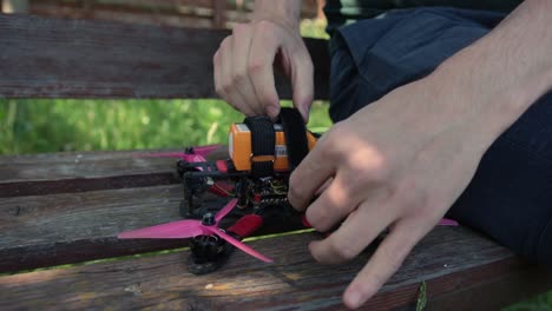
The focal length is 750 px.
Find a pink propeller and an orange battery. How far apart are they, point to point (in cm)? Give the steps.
Pink propeller: pixel (194, 231), depth ≈ 57.7 cm
Orange battery: pixel (245, 147), depth ≈ 61.9 cm
Offset across the image ≈ 7.5 cm
Depth offset = 61.9 - 57.7 = 4.2 cm
Straight-line distance = √(offset across the image² + depth offset²) = √(7.5² + 4.2²) = 8.6 cm
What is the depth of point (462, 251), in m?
0.63
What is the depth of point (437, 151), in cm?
52.7
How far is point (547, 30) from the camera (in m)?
0.56
